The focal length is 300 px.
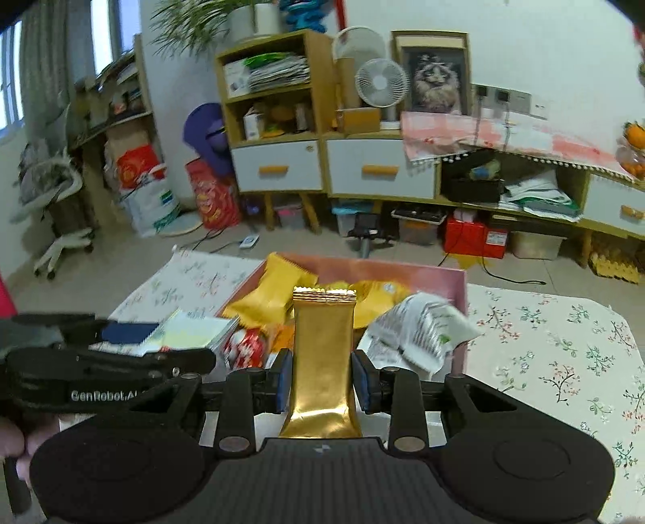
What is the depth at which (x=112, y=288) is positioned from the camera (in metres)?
1.137

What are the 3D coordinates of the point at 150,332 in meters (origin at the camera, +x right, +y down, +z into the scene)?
(-0.141, 0.038, 0.212)

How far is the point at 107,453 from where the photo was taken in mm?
42

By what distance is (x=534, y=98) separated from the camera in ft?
2.516

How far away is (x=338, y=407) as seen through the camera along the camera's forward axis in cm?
11.7

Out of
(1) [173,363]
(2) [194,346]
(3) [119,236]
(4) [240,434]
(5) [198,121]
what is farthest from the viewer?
(3) [119,236]

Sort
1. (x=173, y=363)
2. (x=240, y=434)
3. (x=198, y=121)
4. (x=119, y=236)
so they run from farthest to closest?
1. (x=119, y=236)
2. (x=198, y=121)
3. (x=173, y=363)
4. (x=240, y=434)

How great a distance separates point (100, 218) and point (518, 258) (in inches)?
101.66

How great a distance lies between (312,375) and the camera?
0.121m

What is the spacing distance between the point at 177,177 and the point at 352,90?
1.166 metres

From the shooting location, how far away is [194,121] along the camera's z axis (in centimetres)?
105.1

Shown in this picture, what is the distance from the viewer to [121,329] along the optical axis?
0.637 feet

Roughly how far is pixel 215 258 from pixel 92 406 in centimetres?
42.3

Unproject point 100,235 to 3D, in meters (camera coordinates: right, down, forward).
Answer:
(-1.628, -0.364, 1.714)

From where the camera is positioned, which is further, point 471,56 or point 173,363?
point 471,56

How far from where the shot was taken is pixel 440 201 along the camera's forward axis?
0.919 m

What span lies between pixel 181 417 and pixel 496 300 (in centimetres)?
37.5

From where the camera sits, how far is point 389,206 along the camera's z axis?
3.458ft

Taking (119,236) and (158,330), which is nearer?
(158,330)

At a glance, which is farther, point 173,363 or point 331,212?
point 331,212

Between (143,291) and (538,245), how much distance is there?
118.1cm

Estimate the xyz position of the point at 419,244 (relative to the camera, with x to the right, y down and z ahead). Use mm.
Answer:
(356, -151, 1076)

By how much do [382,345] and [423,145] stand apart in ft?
2.623
